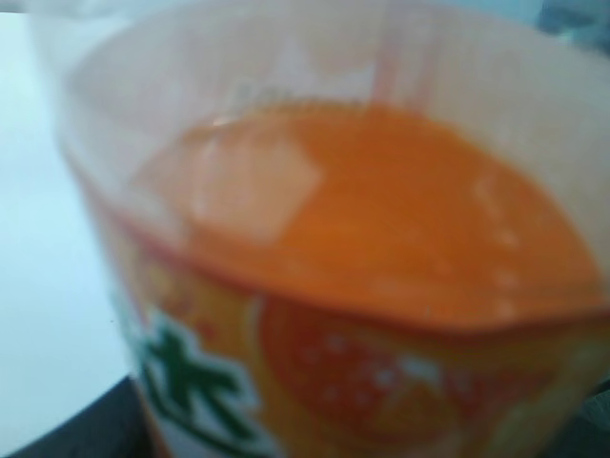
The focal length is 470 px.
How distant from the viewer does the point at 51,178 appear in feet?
0.932

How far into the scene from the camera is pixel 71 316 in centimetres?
20.7

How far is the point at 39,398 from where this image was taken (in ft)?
0.582

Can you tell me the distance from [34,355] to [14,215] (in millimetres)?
98

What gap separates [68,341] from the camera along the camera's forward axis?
19.7 cm

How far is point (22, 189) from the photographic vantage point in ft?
0.897

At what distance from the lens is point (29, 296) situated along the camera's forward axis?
0.700 ft

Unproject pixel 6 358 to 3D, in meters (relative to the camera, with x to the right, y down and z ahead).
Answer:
(-0.119, 0.058, 0.188)

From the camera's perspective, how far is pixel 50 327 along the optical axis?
0.661 feet

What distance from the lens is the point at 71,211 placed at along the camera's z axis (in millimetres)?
262

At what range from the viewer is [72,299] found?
21.4 cm

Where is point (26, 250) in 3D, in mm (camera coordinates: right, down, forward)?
(-139, 18, 235)

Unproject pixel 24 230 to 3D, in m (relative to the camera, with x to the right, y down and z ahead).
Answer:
(-0.146, 0.009, 0.247)

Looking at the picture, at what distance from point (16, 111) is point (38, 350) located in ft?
0.730
